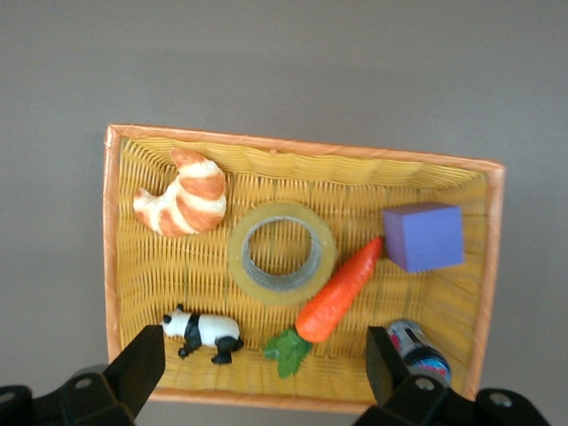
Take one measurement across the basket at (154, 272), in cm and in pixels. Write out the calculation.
Actual size ~ 40.1 cm
Edges: (104, 259), (493, 288)
Size in pixels = sqrt((493 - 104)**2 + (288 - 259)**2) = 390 px
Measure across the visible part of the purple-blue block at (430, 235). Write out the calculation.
Actual size ~ 7.9 cm
Edges: (385, 240), (462, 233)
Size in pixels = sqrt((462 - 385)**2 + (240 - 233)**2) = 77 px
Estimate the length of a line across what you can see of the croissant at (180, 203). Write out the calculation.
Actual size ~ 9.5 cm
Edges: (157, 231), (215, 163)
Size in pixels = sqrt((215 - 157)**2 + (231 - 163)**2) = 89 px
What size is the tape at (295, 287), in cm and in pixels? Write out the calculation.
Actual size ~ 11.2 cm
Edges: (228, 252), (335, 252)
Size in pixels = 335 - 228 = 107 px
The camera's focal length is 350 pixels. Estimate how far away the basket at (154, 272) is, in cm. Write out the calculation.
Depth = focal length * actual size / size in pixels = 350 * 40.1 / 390 = 36.0 cm
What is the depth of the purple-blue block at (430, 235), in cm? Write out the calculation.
Depth = focal length * actual size / size in pixels = 350 * 7.9 / 77 = 35.9 cm
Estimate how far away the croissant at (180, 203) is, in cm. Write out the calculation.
Depth = focal length * actual size / size in pixels = 350 * 9.5 / 89 = 37.4 cm
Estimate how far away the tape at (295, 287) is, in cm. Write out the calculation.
Depth = focal length * actual size / size in pixels = 350 * 11.2 / 107 = 36.6 cm
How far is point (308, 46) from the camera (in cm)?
38.2
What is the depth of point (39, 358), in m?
0.417
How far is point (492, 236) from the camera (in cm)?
35.1
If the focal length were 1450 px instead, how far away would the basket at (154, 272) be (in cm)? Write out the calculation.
Depth = focal length * actual size / size in pixels = 1450 * 40.1 / 390 = 149.1 cm
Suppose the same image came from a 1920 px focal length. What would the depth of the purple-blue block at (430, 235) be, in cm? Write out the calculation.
Depth = focal length * actual size / size in pixels = 1920 * 7.9 / 77 = 197.0 cm
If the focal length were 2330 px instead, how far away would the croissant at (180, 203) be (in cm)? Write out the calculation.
Depth = focal length * actual size / size in pixels = 2330 * 9.5 / 89 = 248.7 cm
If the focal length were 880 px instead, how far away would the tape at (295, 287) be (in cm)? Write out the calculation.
Depth = focal length * actual size / size in pixels = 880 * 11.2 / 107 = 92.1 cm
